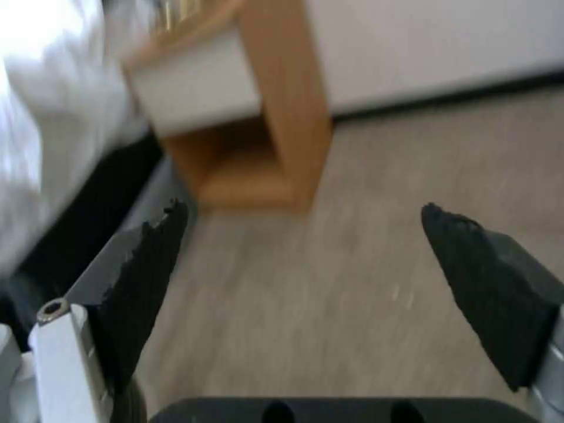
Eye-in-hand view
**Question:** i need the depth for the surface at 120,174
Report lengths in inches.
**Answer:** 30.8 in.

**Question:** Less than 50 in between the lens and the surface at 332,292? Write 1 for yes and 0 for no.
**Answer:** 1

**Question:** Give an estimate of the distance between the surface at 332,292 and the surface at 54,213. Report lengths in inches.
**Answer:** 24.9 in.

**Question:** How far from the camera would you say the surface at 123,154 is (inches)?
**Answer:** 31.3 in.

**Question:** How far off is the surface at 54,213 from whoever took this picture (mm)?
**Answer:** 634 mm.

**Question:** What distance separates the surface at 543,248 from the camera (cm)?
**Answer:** 52.0 cm.

